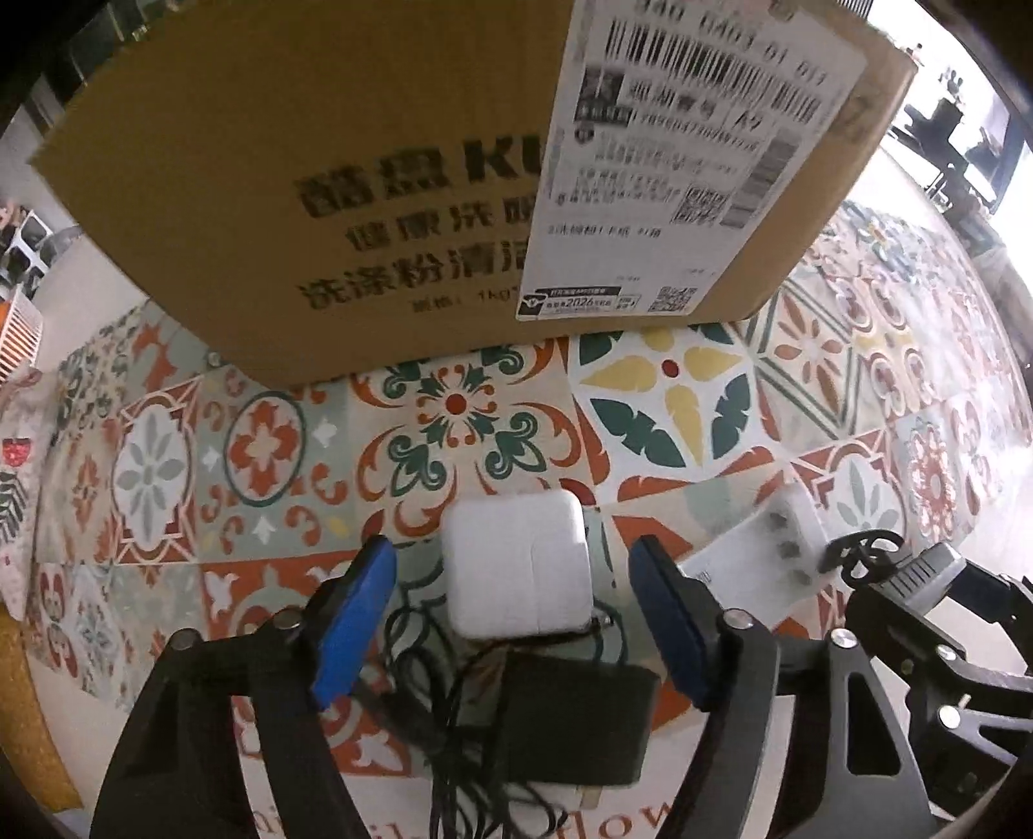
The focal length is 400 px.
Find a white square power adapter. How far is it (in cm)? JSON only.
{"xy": [518, 572], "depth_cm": 11.2}
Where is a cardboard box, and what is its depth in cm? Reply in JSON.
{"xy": [317, 179], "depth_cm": 6.5}
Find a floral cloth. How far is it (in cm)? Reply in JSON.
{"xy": [202, 496], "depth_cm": 14.9}
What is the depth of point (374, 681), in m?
0.127
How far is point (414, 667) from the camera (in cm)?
11.7
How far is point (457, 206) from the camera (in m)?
0.084
